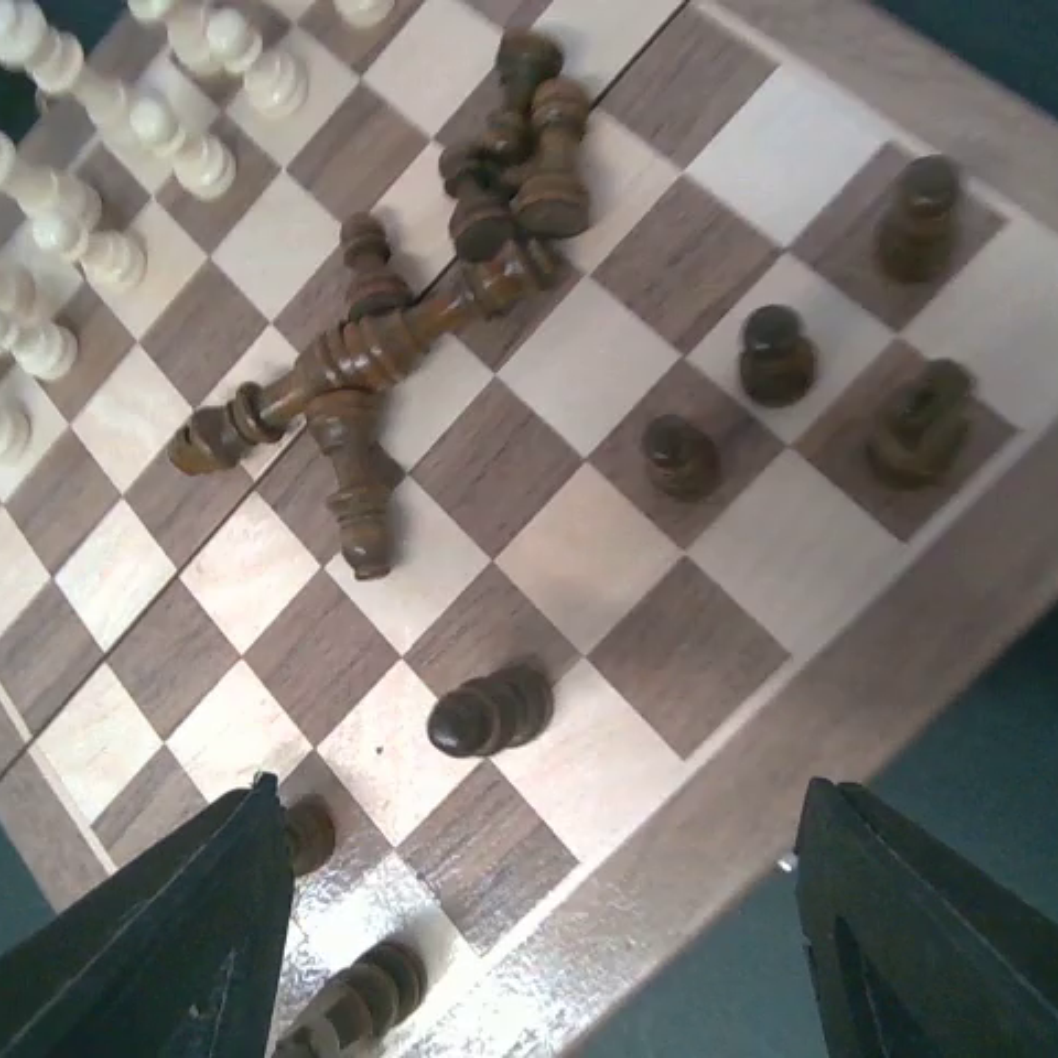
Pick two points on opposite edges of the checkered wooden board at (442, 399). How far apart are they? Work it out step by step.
Physical size ≈ 24.9 cm
Edge pixels: (52, 782), (789, 60)
Size in pixels = √((789 − 52)² + (782 − 60)²) = 1032 px
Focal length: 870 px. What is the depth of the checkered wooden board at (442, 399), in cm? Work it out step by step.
Distance = focal length × physical size / size in pixels = 870 × 24.9 / 1032 = 21.0 cm
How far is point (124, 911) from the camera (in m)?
0.06
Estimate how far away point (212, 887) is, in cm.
7.3
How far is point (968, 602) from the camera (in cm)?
16.3
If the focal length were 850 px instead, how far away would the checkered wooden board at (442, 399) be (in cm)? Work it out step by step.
Distance = focal length × physical size / size in pixels = 850 × 24.9 / 1032 = 20.5 cm
